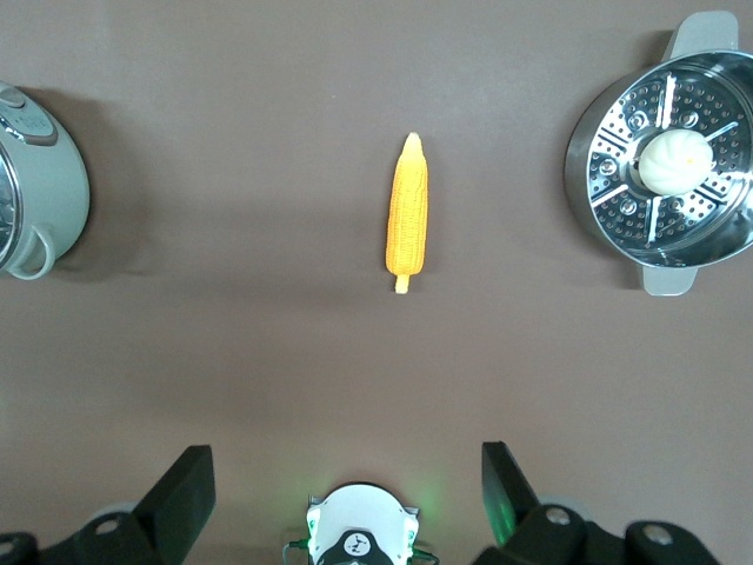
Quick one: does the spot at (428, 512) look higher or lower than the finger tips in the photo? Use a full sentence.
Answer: The spot at (428, 512) is lower in the photo.
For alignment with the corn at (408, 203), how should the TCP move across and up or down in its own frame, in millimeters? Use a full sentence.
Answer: To center the corn at (408, 203) on the tool axis, the gripper moves 51 mm right and 113 mm up.
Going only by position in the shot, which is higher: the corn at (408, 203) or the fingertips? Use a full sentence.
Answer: The corn at (408, 203) is higher in the shot.
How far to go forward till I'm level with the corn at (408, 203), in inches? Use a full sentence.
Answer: Only counting the approach direction, the corn at (408, 203) is forward of the fingertip plane by 16.2 in.
